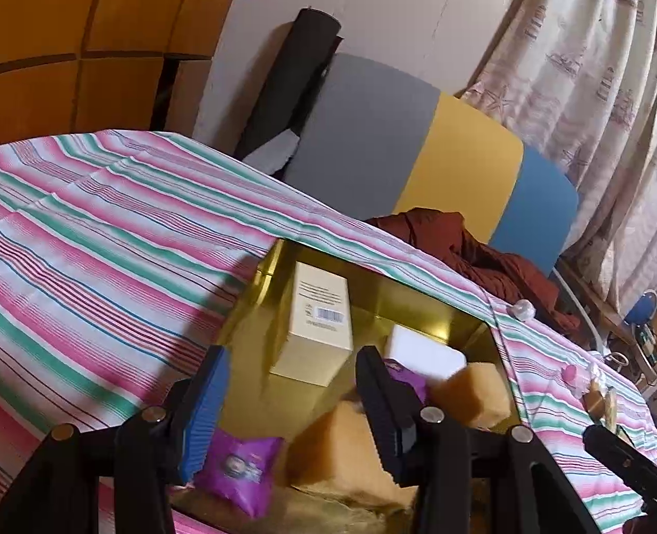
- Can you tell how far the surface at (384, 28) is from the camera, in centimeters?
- It's roughly 98.1 centimeters from the lens.
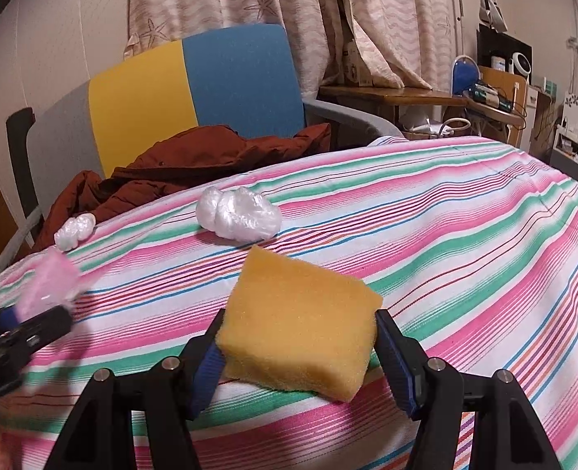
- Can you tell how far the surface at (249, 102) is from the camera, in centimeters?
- It's roughly 77.3 centimeters from the lens.
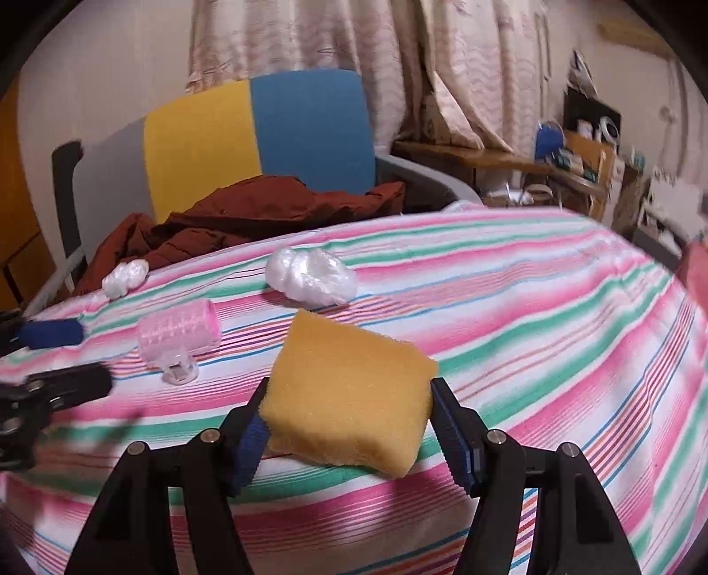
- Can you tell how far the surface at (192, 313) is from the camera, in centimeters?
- It's roughly 17.1 centimeters from the lens.
